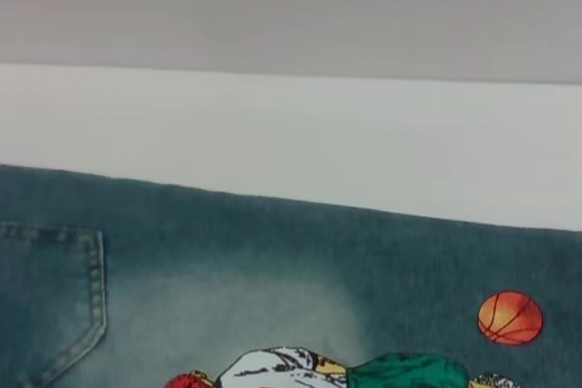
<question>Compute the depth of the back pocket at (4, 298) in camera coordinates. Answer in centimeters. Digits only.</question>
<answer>39.0</answer>
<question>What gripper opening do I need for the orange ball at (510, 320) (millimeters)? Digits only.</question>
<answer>26</answer>
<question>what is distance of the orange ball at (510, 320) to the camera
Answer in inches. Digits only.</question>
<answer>13.5</answer>
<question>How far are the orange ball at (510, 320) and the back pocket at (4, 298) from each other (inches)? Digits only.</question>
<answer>9.5</answer>
